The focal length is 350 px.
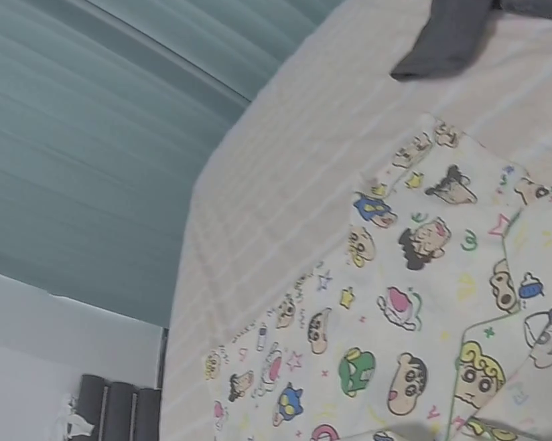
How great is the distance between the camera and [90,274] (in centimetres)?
210.9

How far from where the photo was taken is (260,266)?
0.590 metres

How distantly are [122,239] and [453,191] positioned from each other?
77.98 inches

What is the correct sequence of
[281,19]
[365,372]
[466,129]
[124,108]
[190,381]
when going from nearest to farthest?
[365,372]
[466,129]
[190,381]
[281,19]
[124,108]

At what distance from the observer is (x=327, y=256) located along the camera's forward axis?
16.58 inches

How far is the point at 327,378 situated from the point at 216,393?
0.840ft

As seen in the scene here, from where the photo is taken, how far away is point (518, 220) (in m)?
0.208

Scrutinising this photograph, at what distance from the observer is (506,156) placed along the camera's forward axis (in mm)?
266

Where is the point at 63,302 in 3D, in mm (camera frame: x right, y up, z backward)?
(-1402, -460, -2154)

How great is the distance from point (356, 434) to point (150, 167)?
1.667 metres

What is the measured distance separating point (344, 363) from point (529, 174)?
24.4 centimetres

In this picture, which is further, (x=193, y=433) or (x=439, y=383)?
(x=193, y=433)

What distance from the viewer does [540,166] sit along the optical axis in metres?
0.231

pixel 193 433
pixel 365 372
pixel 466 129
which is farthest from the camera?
pixel 193 433

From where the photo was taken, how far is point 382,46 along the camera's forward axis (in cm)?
60.3

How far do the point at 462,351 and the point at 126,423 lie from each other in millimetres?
2154

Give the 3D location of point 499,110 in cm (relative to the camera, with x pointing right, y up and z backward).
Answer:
(21.3, 12.1, -29.8)

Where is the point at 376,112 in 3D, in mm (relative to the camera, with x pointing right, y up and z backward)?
(141, 163, -498)

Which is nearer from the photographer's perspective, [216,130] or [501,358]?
[501,358]

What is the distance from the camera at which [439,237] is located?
278mm

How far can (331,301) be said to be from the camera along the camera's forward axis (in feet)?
1.249

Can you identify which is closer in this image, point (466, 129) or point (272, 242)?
point (466, 129)

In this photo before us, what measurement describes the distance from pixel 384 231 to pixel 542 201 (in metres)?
0.164
